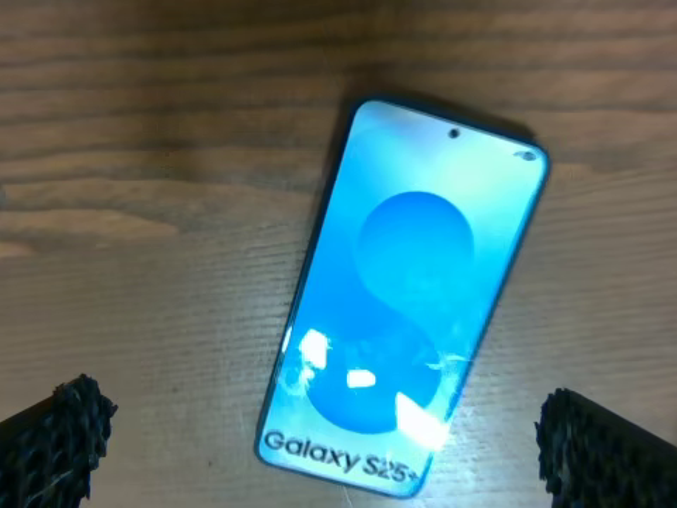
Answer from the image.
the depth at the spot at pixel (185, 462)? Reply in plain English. Around 203 mm.
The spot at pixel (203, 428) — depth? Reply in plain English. About 198 mm.
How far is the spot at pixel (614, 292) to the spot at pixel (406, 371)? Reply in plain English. Just about 90 mm.
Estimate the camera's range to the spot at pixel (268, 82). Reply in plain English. Estimated at 165 mm.
